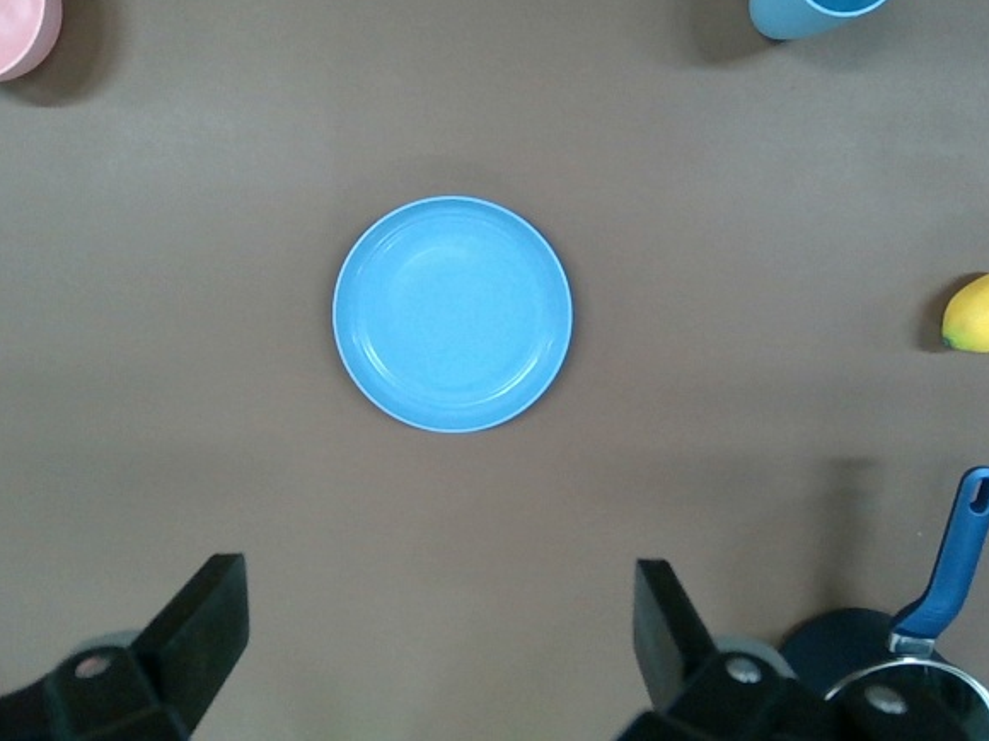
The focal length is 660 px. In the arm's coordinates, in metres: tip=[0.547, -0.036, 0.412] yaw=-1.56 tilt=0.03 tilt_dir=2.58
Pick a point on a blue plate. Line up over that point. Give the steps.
Blue plate: at (454, 305)
Spot straight below the gripper: (479, 338)
Error right in the picture ≈ -0.022 m
Error up in the picture ≈ 0.029 m
Picture right, in the arm's axes = (cos(yaw), sin(yaw)) = (cos(-1.56), sin(-1.56)) = (0.011, -1.000)
Picture up, in the arm's axes = (-sin(yaw), cos(yaw)) = (1.000, 0.011)
Move = error right * picture right + error up * picture up = -0.022 * (0.011, -1.000) + 0.029 * (1.000, 0.011) = (0.029, 0.022) m
Target = tip + move = (0.547, -0.036) + (0.029, 0.022) = (0.576, -0.014) m
Length of the move = sqrt(0.029^2 + 0.022^2) = 0.036 m
Lined up before the move (within 0.02 m)? 0.036 >= 0.02, so no
